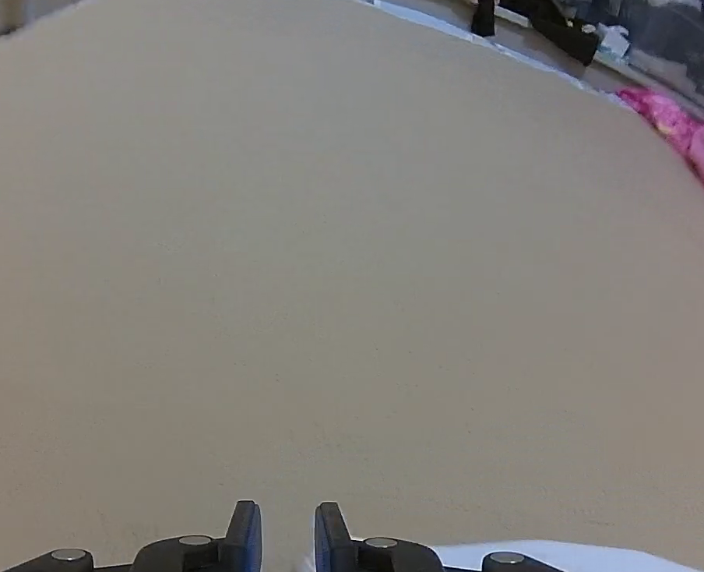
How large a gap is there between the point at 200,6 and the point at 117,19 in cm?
17.5

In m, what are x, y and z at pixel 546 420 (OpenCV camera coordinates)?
(0.121, 0.079, 0.337)

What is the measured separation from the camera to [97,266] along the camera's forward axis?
320mm

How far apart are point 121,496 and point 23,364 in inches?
3.55

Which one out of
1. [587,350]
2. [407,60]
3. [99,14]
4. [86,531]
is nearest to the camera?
[86,531]

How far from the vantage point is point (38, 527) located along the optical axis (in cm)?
19.1

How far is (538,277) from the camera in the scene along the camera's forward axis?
0.477 meters

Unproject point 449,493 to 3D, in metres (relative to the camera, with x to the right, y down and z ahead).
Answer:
(0.049, 0.100, 0.269)

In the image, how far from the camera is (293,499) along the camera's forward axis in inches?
9.48

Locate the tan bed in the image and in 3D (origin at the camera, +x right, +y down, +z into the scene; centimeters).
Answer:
(309, 244), at (-2.9, -2.9, 40.1)

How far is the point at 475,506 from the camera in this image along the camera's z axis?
267 mm

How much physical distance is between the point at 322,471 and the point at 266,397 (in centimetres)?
4.9

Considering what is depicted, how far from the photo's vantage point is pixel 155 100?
52.5 cm

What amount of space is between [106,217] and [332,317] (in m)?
0.164

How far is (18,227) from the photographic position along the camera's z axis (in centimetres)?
32.9

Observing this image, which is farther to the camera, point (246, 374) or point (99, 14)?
point (99, 14)

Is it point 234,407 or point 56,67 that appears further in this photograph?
point 56,67

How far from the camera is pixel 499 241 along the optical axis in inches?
19.78
